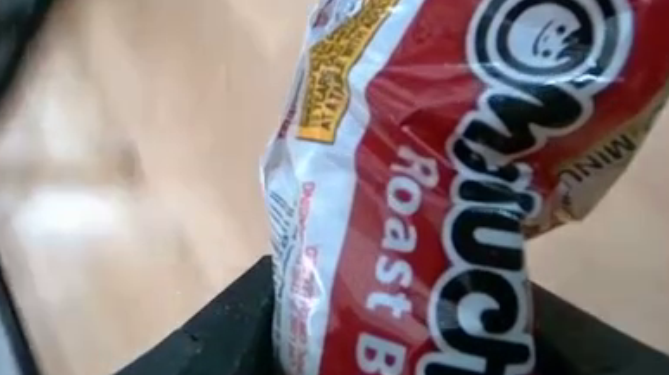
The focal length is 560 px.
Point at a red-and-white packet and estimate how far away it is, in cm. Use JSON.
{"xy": [496, 63], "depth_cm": 6.6}
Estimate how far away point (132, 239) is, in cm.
45.7
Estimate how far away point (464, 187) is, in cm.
6.6
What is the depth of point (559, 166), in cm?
6.9
